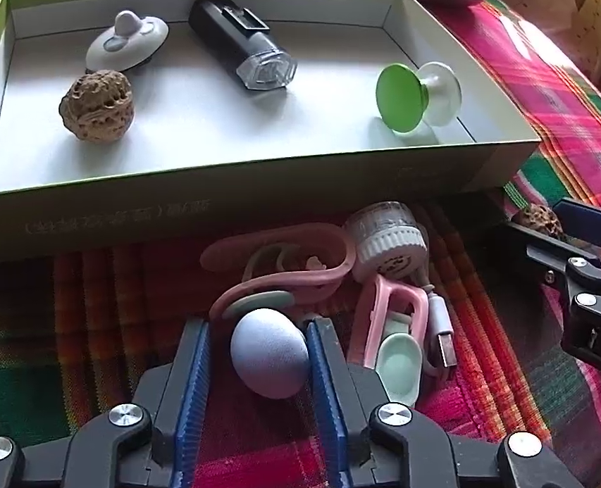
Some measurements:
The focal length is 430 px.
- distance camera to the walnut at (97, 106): 5.4 inches
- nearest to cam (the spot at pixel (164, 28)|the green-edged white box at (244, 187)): the green-edged white box at (244, 187)
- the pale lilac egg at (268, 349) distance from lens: 4.4 inches
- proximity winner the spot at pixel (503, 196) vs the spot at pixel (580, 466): the spot at pixel (580, 466)
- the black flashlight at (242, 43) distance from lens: 7.3 inches
